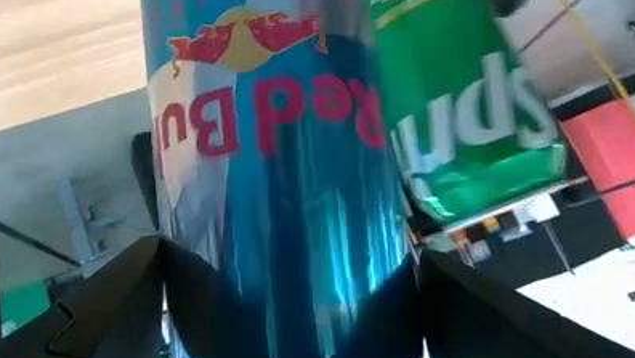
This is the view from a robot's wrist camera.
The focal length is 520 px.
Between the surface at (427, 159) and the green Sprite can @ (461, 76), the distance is 0.036 metres.
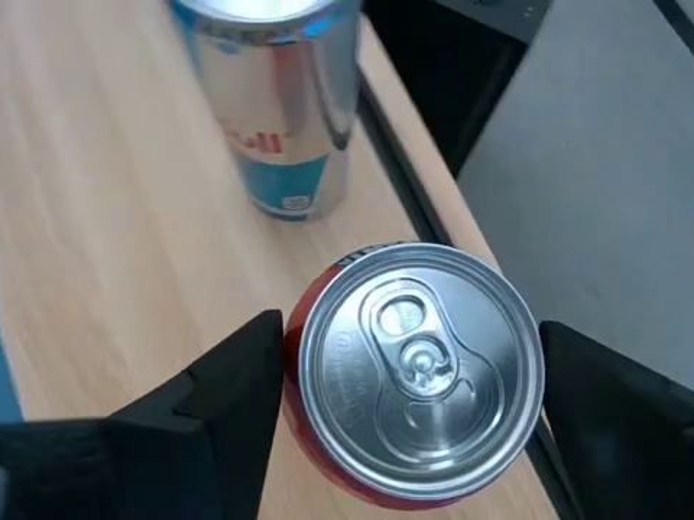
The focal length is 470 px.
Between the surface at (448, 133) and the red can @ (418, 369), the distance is 0.856 metres.
